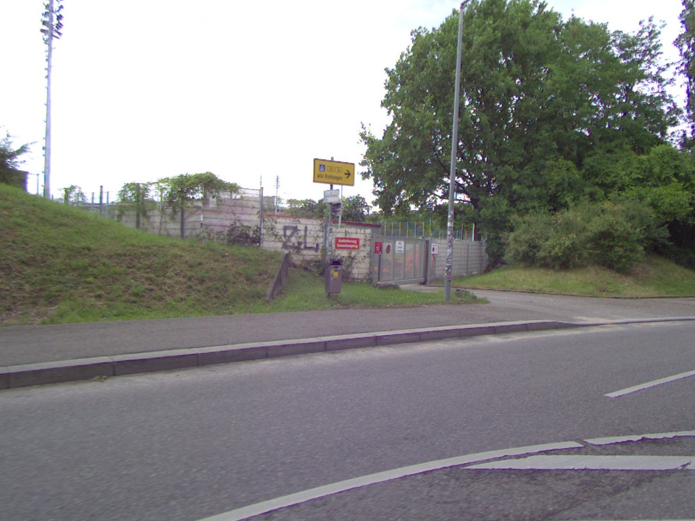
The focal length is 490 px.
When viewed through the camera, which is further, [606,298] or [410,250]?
[410,250]

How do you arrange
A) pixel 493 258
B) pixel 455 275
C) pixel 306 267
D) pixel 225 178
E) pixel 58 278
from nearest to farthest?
pixel 58 278 → pixel 225 178 → pixel 306 267 → pixel 455 275 → pixel 493 258

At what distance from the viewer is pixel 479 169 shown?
2914cm

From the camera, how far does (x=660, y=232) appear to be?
74.3 ft

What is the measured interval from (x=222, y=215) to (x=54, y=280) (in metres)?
5.63

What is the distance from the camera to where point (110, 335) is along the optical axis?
6.94 m

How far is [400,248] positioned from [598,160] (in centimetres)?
1511

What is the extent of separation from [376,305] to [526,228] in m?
13.7

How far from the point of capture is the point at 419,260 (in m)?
22.5

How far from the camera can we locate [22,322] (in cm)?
783

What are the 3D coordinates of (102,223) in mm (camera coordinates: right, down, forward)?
(-6457, -929, 12612)

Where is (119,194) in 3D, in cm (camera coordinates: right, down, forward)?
(-771, -216, 1613)

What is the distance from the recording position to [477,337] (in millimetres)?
9231

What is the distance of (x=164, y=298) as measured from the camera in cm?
1064

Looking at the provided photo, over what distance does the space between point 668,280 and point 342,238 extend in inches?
566

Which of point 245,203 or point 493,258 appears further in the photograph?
point 493,258

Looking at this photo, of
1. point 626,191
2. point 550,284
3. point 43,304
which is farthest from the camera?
point 626,191

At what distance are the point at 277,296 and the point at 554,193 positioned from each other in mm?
21108

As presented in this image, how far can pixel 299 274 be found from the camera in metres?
15.4

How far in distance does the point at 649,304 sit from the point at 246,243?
13.0 m

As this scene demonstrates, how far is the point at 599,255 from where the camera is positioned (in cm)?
2232

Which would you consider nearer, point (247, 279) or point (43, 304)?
point (43, 304)

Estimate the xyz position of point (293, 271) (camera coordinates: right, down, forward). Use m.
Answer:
(-1.74, 0.34, 15.67)
